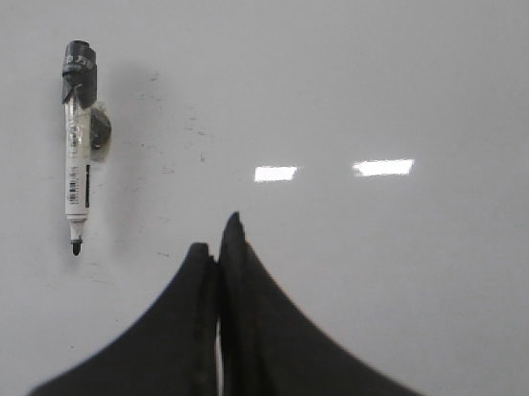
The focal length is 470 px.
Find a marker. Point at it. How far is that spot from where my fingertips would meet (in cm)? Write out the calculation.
Where the fingertips would meet: pixel (220, 305), depth ≈ 11.6 cm
Marker: pixel (80, 60), depth ≈ 30.1 cm
Ahead = object depth - fingertip depth = 30.1 - 11.6 = 18.5 cm
Right of the fingertips ≈ -9.0 cm
Down from the fingertips ≈ -10.3 cm
Total distance = √(ahead² + right² + down²) = √(18.5² + (-9.0)² + (-10.3)²) = 23.0 cm
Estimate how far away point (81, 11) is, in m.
0.334
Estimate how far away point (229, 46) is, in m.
0.328
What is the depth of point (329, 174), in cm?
31.6
